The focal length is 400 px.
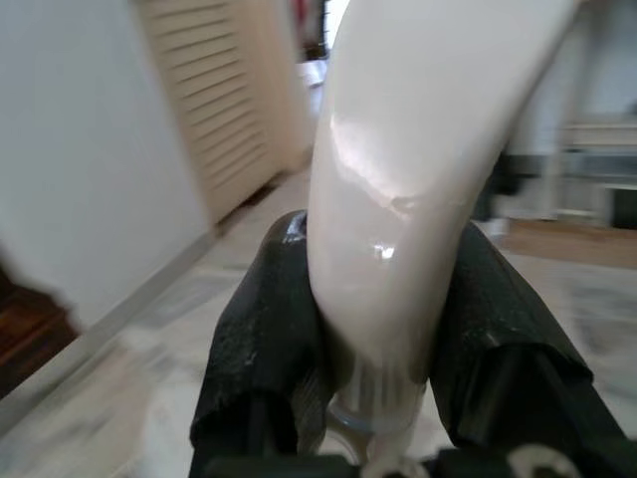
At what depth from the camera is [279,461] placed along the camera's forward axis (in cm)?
7.8

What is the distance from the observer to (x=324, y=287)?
62 mm

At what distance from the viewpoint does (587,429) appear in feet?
0.270

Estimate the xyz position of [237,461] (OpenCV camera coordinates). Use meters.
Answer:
(-0.016, 0.046, 0.081)

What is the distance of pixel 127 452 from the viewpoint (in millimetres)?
891

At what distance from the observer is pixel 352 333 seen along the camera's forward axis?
63 mm

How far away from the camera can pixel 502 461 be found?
0.237 ft

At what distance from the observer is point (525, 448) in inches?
3.06

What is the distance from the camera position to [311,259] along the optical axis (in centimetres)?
6.3

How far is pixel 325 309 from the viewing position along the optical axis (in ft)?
0.207
